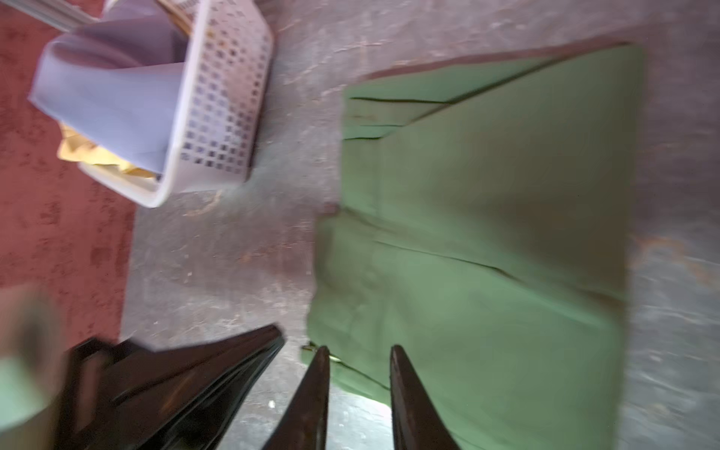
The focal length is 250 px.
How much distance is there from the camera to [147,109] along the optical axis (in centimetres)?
24.3

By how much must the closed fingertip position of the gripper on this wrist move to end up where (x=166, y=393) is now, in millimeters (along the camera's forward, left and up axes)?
(31, 95, -30)

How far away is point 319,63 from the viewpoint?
0.290m

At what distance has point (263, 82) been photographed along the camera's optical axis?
12.76 inches

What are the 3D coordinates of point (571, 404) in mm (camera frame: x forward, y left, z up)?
(142, -121, -97)

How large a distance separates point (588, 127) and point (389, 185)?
12.6cm

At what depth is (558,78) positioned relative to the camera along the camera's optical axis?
16.1 centimetres

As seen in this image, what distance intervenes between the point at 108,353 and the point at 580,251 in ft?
0.932

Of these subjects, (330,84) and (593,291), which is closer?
(593,291)

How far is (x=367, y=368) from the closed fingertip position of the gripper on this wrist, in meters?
0.116

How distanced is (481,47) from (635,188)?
13.7 cm

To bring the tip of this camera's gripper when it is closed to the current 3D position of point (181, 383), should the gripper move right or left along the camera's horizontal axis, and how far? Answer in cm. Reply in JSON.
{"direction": "left", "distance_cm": 9.1}

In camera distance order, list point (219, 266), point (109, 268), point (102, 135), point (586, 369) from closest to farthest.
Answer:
point (586, 369) < point (102, 135) < point (219, 266) < point (109, 268)

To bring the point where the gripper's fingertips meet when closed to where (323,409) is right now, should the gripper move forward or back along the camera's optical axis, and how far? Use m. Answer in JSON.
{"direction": "back", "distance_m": 0.021}

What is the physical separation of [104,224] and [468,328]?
726 millimetres

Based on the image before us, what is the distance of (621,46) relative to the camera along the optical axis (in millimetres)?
151

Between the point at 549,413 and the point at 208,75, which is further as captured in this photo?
the point at 208,75

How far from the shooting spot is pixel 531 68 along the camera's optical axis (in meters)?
0.174

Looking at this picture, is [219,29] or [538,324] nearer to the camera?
[538,324]

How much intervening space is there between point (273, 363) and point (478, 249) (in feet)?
0.828

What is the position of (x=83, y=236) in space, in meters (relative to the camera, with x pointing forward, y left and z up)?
(0.517, 0.560, -0.032)

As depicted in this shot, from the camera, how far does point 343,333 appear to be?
0.208 metres

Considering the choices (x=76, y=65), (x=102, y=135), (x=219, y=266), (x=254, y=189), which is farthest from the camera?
(x=219, y=266)

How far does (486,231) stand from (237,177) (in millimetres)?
288

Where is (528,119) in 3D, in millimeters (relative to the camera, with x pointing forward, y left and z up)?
(166, -113, 62)

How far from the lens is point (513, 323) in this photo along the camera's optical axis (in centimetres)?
15.4

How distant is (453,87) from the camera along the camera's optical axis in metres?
0.199
